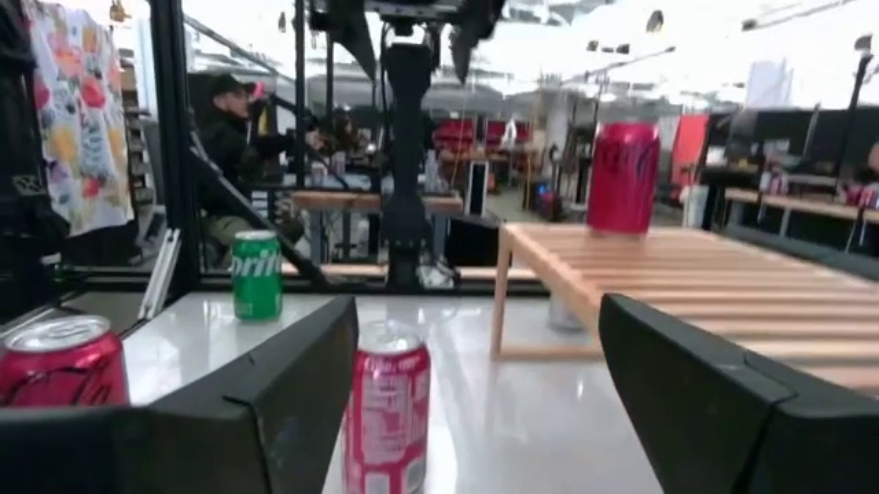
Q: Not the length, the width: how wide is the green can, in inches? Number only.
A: 2.6
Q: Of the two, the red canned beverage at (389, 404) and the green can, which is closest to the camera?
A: red canned beverage
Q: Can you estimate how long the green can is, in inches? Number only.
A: 5.0
